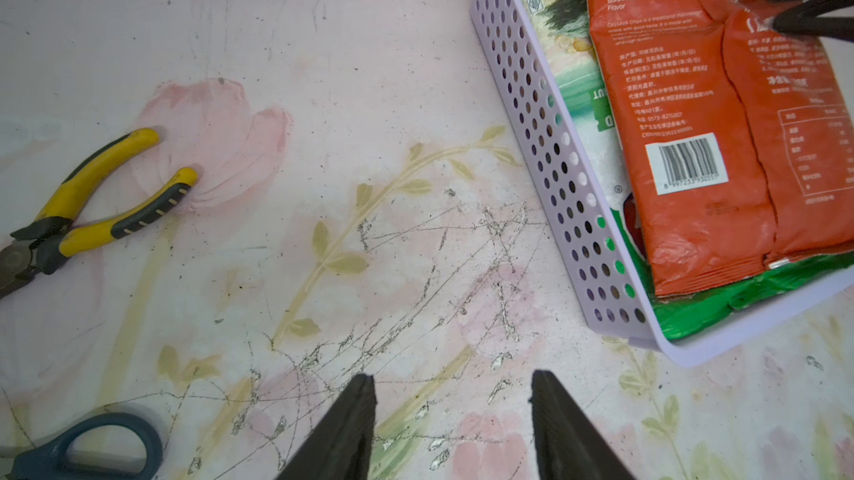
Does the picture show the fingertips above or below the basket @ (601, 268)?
In the picture, the fingertips are below the basket @ (601, 268).

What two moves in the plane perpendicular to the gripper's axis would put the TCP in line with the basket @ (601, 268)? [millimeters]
Move 101 mm right and 47 mm down.

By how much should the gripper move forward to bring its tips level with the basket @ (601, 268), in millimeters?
Close to 118 mm.

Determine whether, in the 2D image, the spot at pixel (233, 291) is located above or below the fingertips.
The spot at pixel (233, 291) appears above the fingertips in the 2D image.

